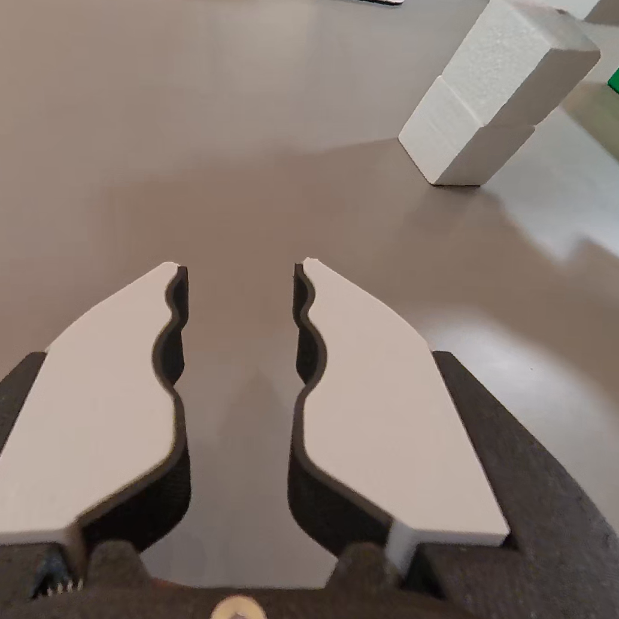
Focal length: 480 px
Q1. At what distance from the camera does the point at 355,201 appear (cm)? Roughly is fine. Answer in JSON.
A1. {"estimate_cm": 29}

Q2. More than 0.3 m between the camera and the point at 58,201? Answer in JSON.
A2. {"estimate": false}

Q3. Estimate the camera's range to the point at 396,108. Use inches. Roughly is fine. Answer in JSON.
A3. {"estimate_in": 15}

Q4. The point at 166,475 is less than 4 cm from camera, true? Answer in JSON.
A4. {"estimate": false}

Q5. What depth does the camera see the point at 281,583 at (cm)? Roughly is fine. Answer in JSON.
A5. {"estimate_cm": 16}

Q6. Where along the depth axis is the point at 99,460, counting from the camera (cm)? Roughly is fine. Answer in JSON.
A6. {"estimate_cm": 7}

